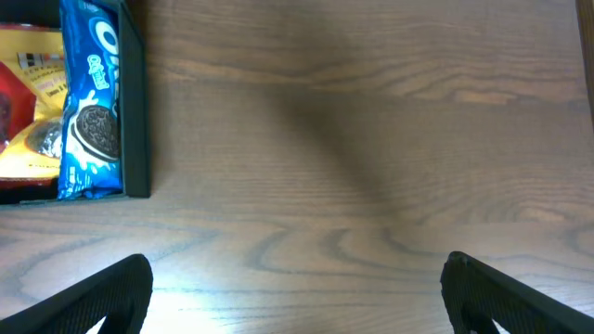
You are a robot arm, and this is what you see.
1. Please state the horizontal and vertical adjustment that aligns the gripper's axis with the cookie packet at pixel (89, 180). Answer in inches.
Left by 6.3in, then down by 1.4in.
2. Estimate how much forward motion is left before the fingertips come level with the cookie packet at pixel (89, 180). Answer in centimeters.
13.3cm.
